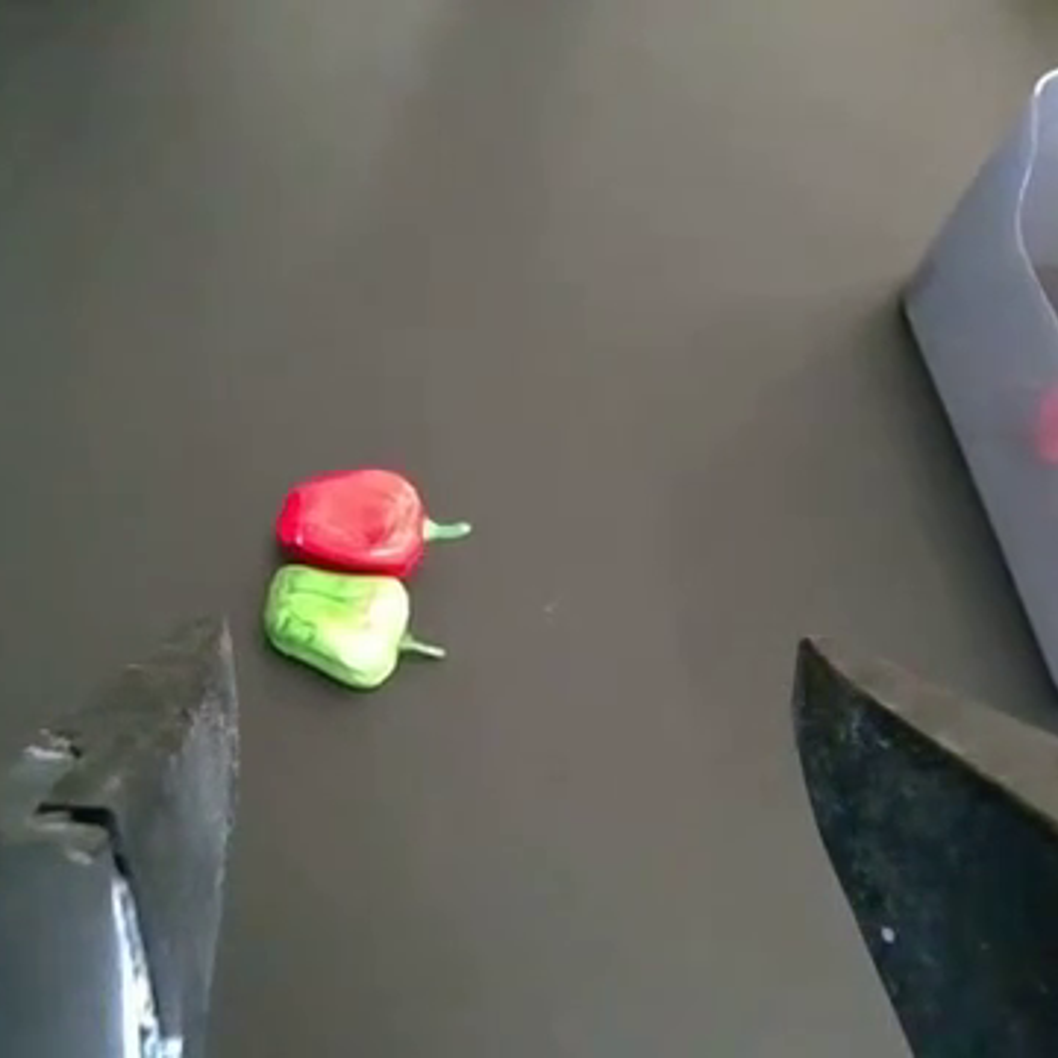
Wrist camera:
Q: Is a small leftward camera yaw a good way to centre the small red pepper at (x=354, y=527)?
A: yes
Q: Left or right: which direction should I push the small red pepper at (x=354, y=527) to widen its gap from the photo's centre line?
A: left
